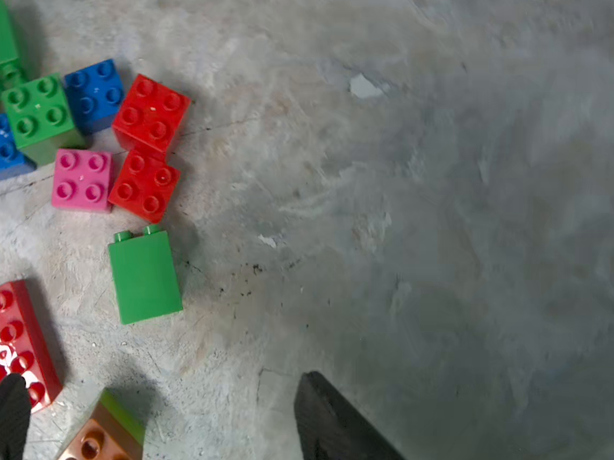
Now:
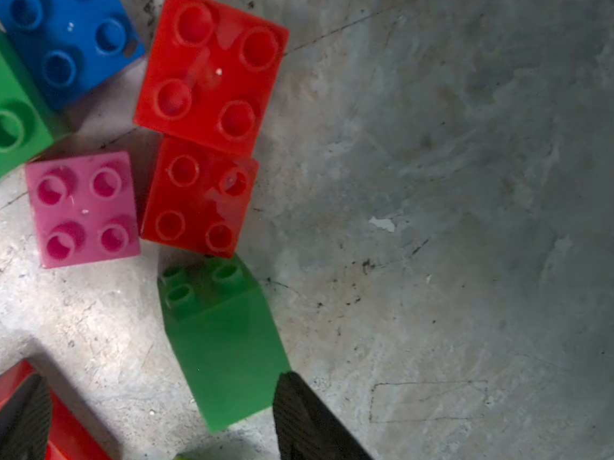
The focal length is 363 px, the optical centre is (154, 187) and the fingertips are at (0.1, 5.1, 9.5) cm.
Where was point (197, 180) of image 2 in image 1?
[142, 170]
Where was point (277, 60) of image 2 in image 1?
[180, 109]
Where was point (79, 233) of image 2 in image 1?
[75, 187]
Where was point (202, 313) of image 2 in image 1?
[132, 240]
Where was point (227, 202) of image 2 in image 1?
[158, 186]
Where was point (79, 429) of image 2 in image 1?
[42, 341]
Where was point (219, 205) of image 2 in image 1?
[153, 187]
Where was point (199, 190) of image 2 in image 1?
[143, 176]
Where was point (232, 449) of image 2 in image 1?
[146, 396]
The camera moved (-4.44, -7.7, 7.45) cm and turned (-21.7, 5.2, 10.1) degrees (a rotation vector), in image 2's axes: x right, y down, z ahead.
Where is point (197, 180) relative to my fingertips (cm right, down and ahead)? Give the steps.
In image 1: (142, 170)
Lens distortion: small
Without the rotation = (142, 170) rotated by (21.7, -5.2, -10.1) degrees = (90, 28)
Parallax in y = 28 − 180 = -152 px
Pixels from centre = 28 − 187 = -159 px
Depth = (focal length × move down − pixels from centre × move ahead) ÷ parallax = (363 × (-7.7) − (-159) × 7.45) ÷ (-152) = (-2795.1 − (-1184.55)) ÷ (-152) = -1610.55 ÷ (-152) = 10.6 cm
Right of the camera = (x − centre x) × depth ÷ focal length = (197 − 154) × 10.6 ÷ 363 = 1.3 cm
Down from the camera = (y − centre y) × depth ÷ focal length = (180 − 187) × 10.6 ÷ 363 = -0.2 cm
Offset = (right, down, depth) − fingertips = (1.3, -0.2, 10.6) − (0.1, 5.1, 9.5) = (1.2, -5.3, 1.1) cm
Between the fingers? no
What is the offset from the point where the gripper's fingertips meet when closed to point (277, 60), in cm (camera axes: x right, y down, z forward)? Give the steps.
In image 1: (180, 109)
Lens distortion: small
Without the rotation = (180, 109) rotated by (21.7, -5.2, -10.1) degrees = (118, -57)
Parallax in x = 118 − 277 = -159 px
Pixels from centre = 118 − 154 = -36 px
Depth = (focal length × move right − pixels from centre × move ahead) ÷ parallax = (363 × (-4.44) − (-36) × 7.45) ÷ (-159) = (-1611.72 − (-268.2)) ÷ (-159) = -1343.52 ÷ (-159) = 8.4 cm
Right of the camera ≈ 2.8 cm
Down from the camera ≈ -2.7 cm
Offset = (right, down, depth) − fingertips = (2.8, -2.7, 8.4) − (0.1, 5.1, 9.5) = (2.7, -7.8, -1.1) cm
Between the fingers? no
